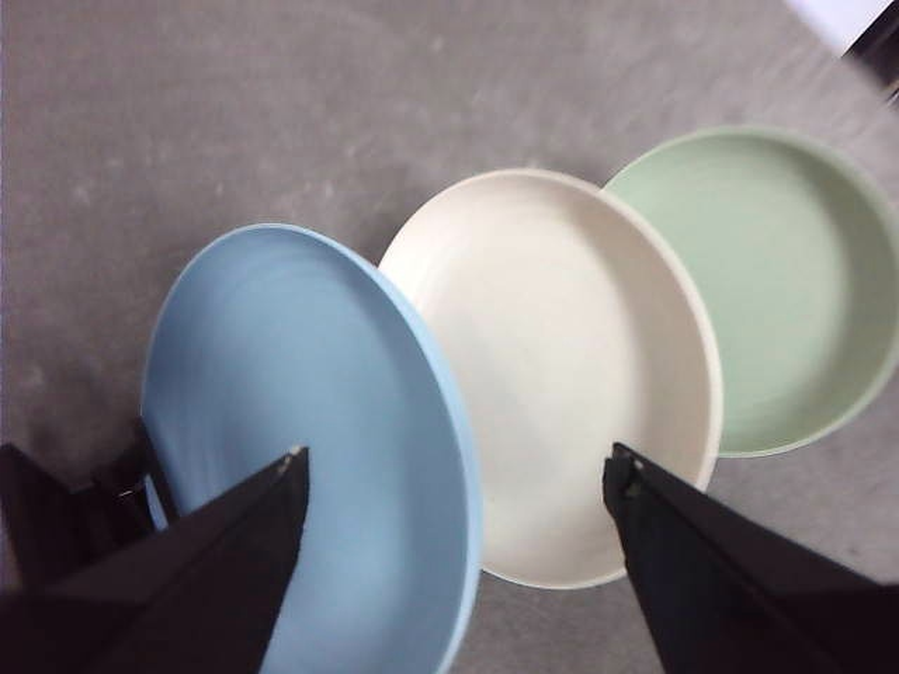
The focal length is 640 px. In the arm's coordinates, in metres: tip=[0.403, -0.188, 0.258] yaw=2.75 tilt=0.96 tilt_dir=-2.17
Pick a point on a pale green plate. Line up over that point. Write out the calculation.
Pale green plate: at (781, 232)
Spot straight below the gripper: (353, 606)
Error right in the picture: about 0.237 m
Error up in the picture: about 0.216 m
Picture right, in the arm's axes = (cos(yaw), sin(yaw)) = (cos(2.75), sin(2.75)) = (-0.924, 0.382)
Picture up, in the arm's axes = (-sin(yaw), cos(yaw)) = (-0.382, -0.924)
Move = error right * picture right + error up * picture up = 0.237 * (-0.924, 0.382) + 0.216 * (-0.382, -0.924) = (-0.301, -0.109) m
Target = tip + move = (0.403, -0.188) + (-0.301, -0.109) = (0.102, -0.297) m
Length of the move = sqrt((-0.301)^2 + (-0.109)^2) = 0.320 m
Lined up before moving (within 0.02 m)? 0.320 >= 0.02, so no
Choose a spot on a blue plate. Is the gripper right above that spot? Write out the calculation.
Blue plate: at (285, 344)
Spot straight below the gripper: (353, 606)
Error right in the picture: about -0.042 m
Error up in the picture: about 0.103 m
Picture right, in the arm's axes = (cos(yaw), sin(yaw)) = (cos(2.75), sin(2.75)) = (-0.924, 0.382)
Picture up, in the arm's axes = (-sin(yaw), cos(yaw)) = (-0.382, -0.924)
Move = error right * picture right + error up * picture up = -0.042 * (-0.924, 0.382) + 0.103 * (-0.382, -0.924) = (-0.001, -0.111) m
Target = tip + move = (0.403, -0.188) + (-0.001, -0.111) = (0.402, -0.299) m
Length of the move = sqrt((-0.001)^2 + (-0.111)^2) = 0.111 m
Lined up (within 0.02 m)? 0.111 >= 0.02, so no
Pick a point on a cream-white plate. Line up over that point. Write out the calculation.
Cream-white plate: at (563, 312)
Spot straight below the gripper: (353, 606)
Error right in the picture: about 0.087 m
Error up in the picture: about 0.131 m
Picture right, in the arm's axes = (cos(yaw), sin(yaw)) = (cos(2.75), sin(2.75)) = (-0.924, 0.382)
Picture up, in the arm's axes = (-sin(yaw), cos(yaw)) = (-0.382, -0.924)
Move = error right * picture right + error up * picture up = 0.087 * (-0.924, 0.382) + 0.131 * (-0.382, -0.924) = (-0.130, -0.088) m
Target = tip + move = (0.403, -0.188) + (-0.130, -0.088) = (0.273, -0.276) m
Length of the move = sqrt((-0.130)^2 + (-0.088)^2) = 0.157 m
Lined up before moving (within 0.02 m)? 0.157 >= 0.02, so no
